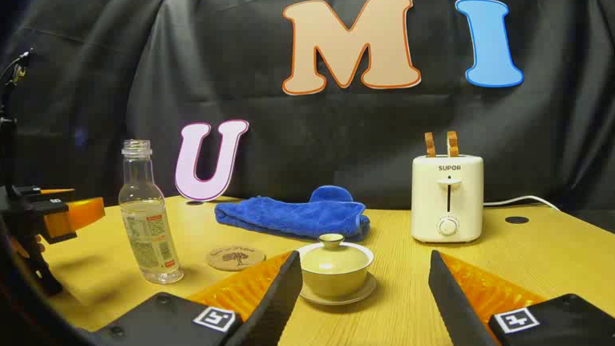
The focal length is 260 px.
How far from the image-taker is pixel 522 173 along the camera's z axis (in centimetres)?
50.1

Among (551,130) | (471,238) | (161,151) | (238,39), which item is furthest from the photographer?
(161,151)

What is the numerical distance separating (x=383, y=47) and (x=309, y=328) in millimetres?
714

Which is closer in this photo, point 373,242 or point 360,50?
point 373,242

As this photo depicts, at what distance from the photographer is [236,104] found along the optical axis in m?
0.81

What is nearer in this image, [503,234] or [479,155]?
[503,234]

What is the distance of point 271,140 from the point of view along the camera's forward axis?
0.77 metres

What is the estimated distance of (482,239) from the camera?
0.38 m

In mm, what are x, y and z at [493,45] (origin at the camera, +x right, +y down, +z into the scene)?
(482, -388, 476)

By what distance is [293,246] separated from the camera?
1.512 feet

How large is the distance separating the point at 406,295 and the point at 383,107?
21.25 inches

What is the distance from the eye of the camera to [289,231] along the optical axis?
498mm

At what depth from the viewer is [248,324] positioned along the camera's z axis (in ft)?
0.27

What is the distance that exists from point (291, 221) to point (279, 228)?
0.03 metres

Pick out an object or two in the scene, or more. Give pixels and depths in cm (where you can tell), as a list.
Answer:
- cream toaster [448,197]: 37.6 cm
- blue cloth [294,215]: 55.3 cm
- bottle [147,215]
- lidded teacup [336,269]: 24.1 cm
- round coaster [236,258]: 39.4 cm

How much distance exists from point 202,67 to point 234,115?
0.913 ft

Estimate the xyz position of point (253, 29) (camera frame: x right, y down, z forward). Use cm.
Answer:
(-21.4, -53.3, 74.2)

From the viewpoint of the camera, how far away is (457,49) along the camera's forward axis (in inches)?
20.81
